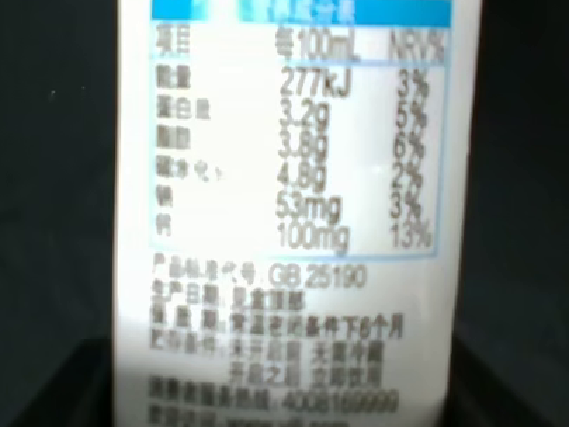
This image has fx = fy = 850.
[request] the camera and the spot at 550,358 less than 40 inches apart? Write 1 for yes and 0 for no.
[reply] 1
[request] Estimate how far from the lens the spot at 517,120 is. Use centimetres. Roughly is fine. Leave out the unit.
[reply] 39
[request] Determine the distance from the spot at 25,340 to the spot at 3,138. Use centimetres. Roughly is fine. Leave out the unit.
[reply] 9
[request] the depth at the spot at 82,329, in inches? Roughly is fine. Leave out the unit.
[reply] 15
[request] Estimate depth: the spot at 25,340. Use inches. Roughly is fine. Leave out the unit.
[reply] 15
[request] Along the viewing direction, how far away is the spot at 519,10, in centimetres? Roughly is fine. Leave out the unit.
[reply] 40
